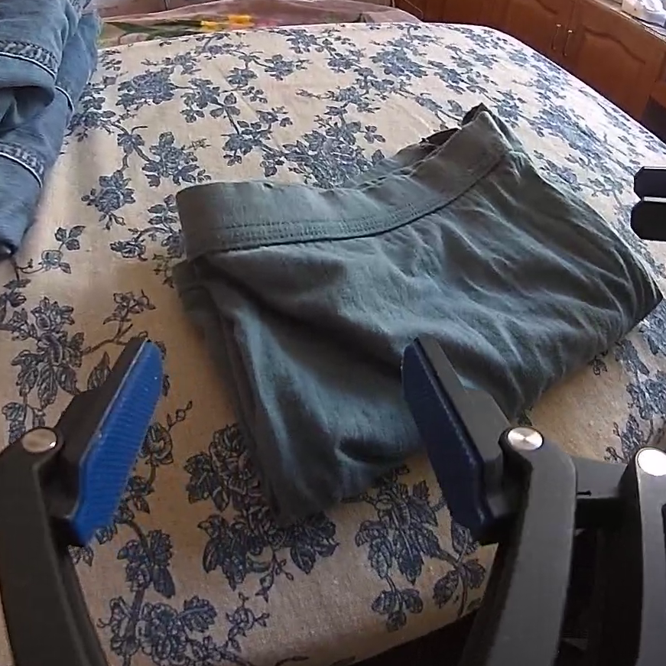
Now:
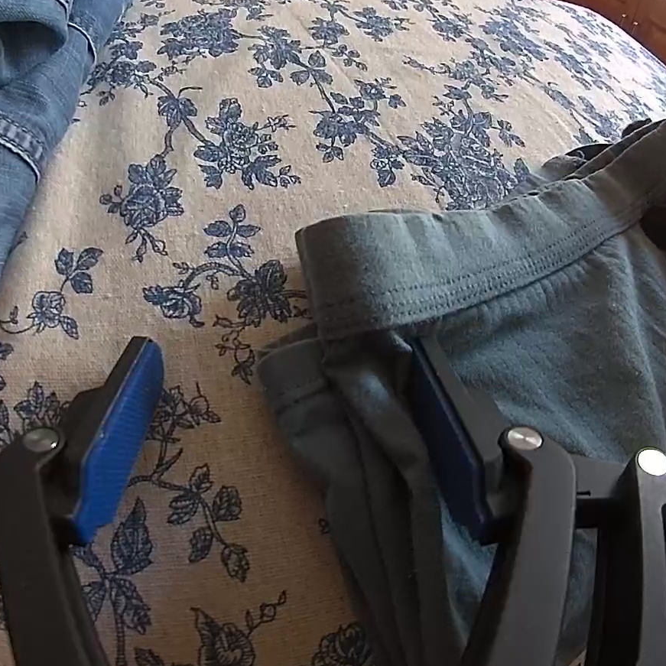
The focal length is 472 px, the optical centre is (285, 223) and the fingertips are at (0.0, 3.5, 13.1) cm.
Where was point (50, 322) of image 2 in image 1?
[53, 266]
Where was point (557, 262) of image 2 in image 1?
[372, 228]
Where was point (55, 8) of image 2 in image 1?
[48, 77]
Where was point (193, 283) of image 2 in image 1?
[140, 238]
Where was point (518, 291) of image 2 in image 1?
[333, 240]
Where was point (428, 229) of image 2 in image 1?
[256, 191]
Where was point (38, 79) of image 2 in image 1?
[37, 123]
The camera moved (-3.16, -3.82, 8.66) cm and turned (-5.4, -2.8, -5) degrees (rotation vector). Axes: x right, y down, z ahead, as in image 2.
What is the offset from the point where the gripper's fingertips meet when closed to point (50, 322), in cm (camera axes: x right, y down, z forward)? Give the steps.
Same point in image 1: (53, 266)
Lens distortion: noticeable, but triangulation still works here
Corrected for the turn = (53, 266) rotated by (5.4, 2.8, 5) degrees = (81, 202)
Shift in y = 202 − 322 = -120 px
Pixels from centre = 202 − 223 = -21 px
Depth = (focal length × move down − pixels from centre × move ahead) ÷ shift = (472 × (-3.82) − (-21) × 8.66) ÷ (-120) = (-1803.04 − (-181.86)) ÷ (-120) = -1621.18 ÷ (-120) = 13.5 cm
Right of the camera ≈ -7.5 cm
Down from the camera ≈ 3.2 cm
Offset = (right, down, depth) − fingertips = (-7.5, 3.2, 13.5) − (0.0, 3.5, 13.1) = (-7.5, -0.3, 0.4) cm
Between the fingers? no
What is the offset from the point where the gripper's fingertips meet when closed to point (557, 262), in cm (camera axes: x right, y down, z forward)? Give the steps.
Same point in image 1: (372, 228)
Lens distortion: too large to triangulate
Estimated depth ≈ 13.7 cm
Right of the camera ≈ 9.0 cm
Down from the camera ≈ 1.3 cm
Offset = (right, down, depth) − fingertips = (9.0, 1.3, 13.7) − (0.0, 3.5, 13.1) = (9.0, -2.2, 0.6) cm
Between the fingers? no
